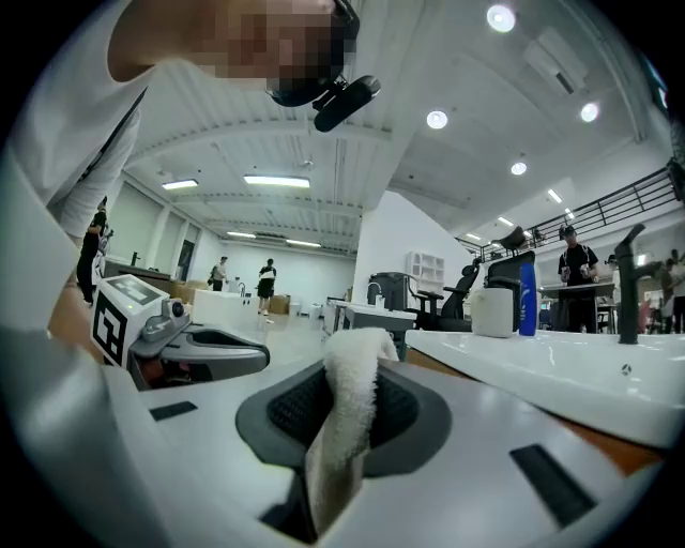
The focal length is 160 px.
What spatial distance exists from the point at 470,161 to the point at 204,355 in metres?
7.251

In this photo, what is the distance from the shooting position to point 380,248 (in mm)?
3736

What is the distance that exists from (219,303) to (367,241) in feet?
9.971

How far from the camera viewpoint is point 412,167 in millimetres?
5246

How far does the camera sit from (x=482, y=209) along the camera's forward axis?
19.817 ft

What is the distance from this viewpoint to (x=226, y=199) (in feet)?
11.185

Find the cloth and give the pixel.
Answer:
[348, 412]

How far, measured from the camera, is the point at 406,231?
3.948m

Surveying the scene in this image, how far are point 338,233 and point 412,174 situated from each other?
3.961m

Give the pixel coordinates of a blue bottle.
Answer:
[524,284]

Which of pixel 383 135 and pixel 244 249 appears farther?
pixel 244 249

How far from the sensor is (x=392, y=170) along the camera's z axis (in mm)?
2066

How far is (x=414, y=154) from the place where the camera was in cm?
461.1

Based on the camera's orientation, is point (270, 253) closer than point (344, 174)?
No

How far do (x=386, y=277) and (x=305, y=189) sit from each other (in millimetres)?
2499

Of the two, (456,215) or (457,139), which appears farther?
(456,215)

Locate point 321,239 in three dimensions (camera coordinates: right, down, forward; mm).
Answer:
(-836, -1217, 5350)

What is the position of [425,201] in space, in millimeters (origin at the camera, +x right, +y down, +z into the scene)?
(3790, -3535, 6953)

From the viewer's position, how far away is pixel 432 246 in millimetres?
3999

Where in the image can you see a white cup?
(492,311)
